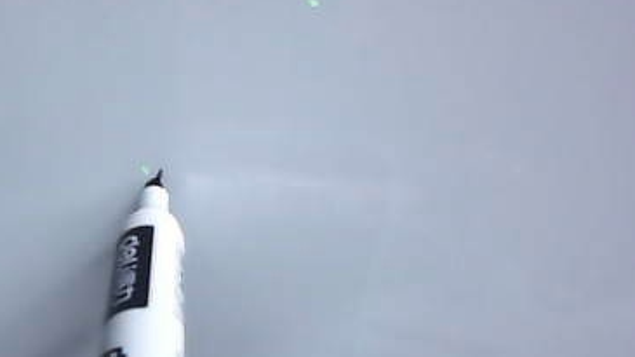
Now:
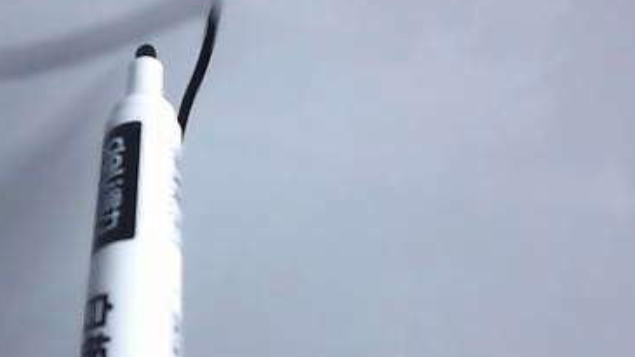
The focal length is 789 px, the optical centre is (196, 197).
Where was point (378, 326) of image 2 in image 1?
out of view
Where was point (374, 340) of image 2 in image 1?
out of view
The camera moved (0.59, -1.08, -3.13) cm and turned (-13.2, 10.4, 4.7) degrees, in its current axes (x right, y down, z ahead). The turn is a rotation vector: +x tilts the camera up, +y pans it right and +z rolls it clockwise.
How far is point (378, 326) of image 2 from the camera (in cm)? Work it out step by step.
Match in image 1: out of view, so can't triangulate
Depth by eye ≈ 22.1 cm
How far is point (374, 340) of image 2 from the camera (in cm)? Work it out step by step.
Match in image 1: out of view, so can't triangulate
Depth by eye ≈ 22.3 cm
